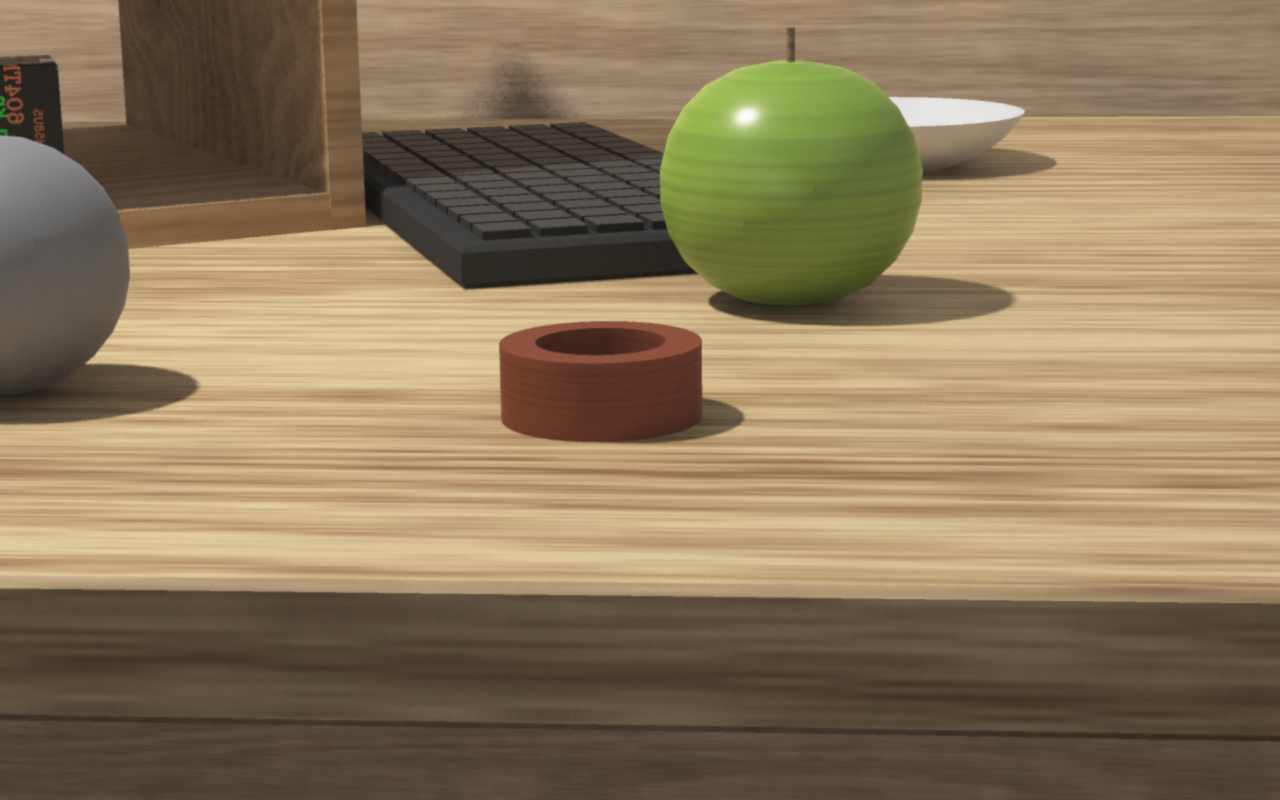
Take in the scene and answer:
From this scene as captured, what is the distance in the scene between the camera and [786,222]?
0.652 metres

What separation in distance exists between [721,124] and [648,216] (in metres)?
0.101

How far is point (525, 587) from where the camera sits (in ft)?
1.418

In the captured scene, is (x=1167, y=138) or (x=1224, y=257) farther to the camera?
(x=1167, y=138)

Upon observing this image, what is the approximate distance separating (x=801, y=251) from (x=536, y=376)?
14.5cm

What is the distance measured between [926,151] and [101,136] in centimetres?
37.0

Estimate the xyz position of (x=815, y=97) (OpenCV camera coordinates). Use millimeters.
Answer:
(51, -87, 656)

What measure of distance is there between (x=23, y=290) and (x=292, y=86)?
0.319 meters

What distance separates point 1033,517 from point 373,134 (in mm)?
572

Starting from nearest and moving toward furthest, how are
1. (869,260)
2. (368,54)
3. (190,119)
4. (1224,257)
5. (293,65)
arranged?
(869,260) → (1224,257) → (293,65) → (190,119) → (368,54)

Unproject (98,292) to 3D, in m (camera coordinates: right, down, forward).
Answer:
(-0.136, -0.027, 0.571)

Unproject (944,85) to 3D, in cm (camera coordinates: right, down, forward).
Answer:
(17.5, -18.0, 130.4)

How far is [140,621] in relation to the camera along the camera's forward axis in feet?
1.439

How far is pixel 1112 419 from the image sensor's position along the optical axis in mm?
549

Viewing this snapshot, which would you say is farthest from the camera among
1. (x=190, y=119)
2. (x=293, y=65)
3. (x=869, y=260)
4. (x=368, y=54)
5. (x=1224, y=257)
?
(x=368, y=54)

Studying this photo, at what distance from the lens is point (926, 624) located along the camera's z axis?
0.427 meters

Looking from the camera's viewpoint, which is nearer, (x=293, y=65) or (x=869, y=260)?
(x=869, y=260)

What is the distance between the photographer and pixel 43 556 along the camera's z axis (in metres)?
0.452

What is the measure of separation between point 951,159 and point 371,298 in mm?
337

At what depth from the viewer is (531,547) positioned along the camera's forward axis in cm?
45.4

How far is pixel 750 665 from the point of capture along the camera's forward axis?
0.431 m

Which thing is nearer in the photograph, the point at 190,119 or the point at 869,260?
the point at 869,260

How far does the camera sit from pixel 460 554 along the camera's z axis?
45.0cm
